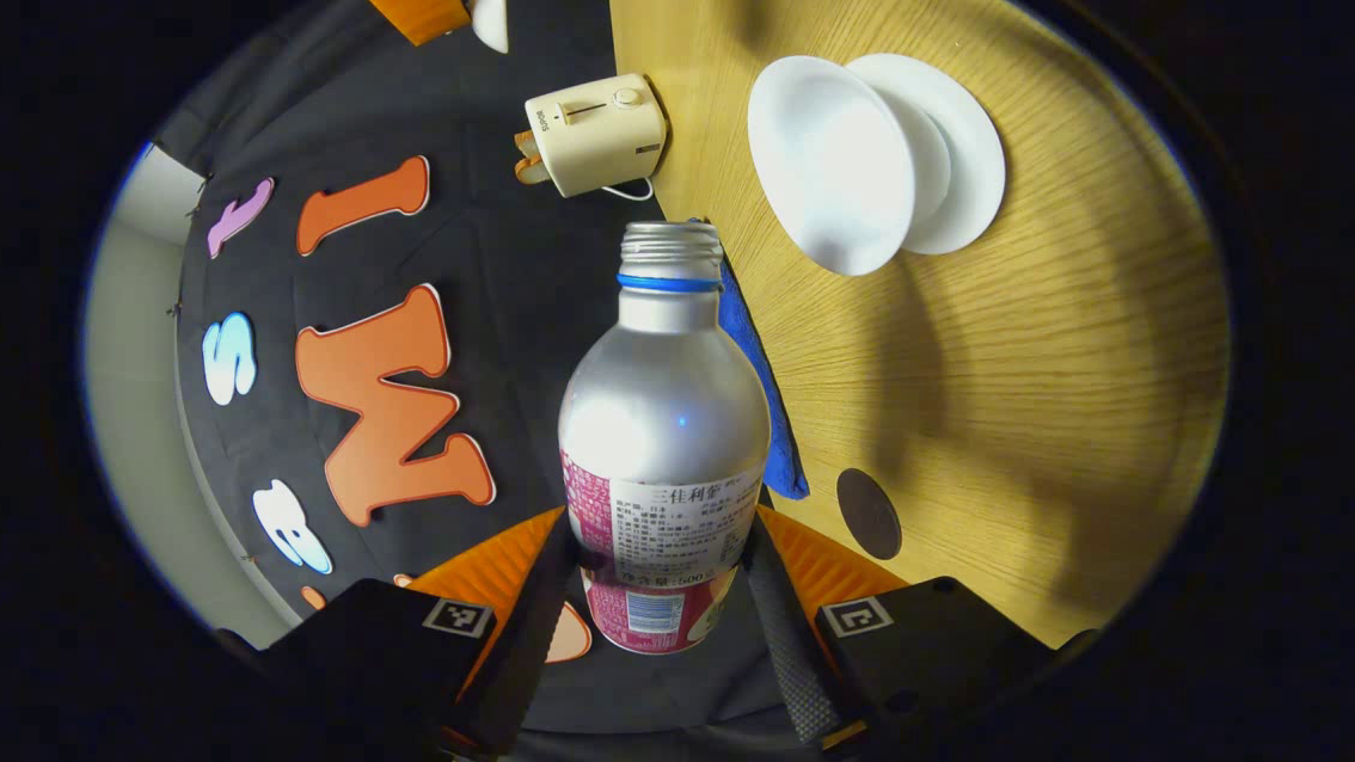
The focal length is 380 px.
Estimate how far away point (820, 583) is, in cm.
8.1
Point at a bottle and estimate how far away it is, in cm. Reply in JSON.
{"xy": [664, 404], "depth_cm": 8.7}
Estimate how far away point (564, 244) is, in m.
0.555
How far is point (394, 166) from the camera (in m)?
0.466
